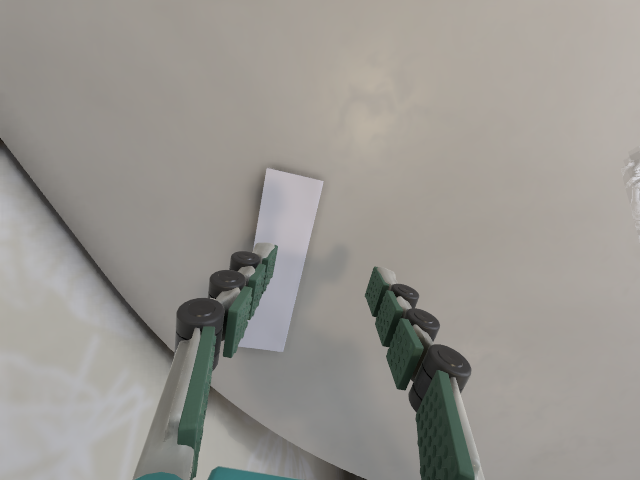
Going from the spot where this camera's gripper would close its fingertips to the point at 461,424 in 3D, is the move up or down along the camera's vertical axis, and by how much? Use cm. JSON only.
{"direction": "down", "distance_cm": 2.4}

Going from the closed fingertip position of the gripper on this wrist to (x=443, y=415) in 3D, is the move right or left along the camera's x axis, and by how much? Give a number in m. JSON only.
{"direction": "right", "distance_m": 0.033}

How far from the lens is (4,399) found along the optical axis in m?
0.192

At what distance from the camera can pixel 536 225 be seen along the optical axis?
266 millimetres

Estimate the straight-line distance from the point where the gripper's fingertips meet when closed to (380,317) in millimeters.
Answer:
37

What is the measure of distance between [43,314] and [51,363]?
0.146 feet

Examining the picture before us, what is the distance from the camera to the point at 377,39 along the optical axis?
21.6 centimetres

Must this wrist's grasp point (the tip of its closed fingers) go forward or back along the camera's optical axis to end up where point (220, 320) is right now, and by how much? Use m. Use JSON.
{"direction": "back", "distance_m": 0.062}

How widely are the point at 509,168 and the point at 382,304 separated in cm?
21.6

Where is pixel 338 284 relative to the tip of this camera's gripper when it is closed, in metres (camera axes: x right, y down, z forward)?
(0.020, 0.025, 0.143)

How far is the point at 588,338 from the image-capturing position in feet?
1.016

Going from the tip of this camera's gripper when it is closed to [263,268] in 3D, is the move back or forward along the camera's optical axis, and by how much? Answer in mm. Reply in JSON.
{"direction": "back", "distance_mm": 22}

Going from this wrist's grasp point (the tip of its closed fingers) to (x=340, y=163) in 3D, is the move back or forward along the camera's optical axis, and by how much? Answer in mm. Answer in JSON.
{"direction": "forward", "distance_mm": 101}

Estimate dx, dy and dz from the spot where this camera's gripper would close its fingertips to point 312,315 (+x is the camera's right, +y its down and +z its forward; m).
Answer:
(-0.010, 0.064, 0.156)

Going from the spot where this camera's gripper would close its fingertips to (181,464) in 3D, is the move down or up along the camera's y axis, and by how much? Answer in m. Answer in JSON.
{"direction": "down", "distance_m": 0.020}

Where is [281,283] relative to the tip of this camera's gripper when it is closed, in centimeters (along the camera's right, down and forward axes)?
(-4.5, 2.3, 13.8)

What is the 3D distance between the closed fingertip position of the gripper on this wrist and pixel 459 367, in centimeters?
7.8

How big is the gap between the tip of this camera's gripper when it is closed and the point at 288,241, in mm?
128

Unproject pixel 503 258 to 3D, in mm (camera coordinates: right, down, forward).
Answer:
(200, 20, 278)

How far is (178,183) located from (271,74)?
0.137 metres
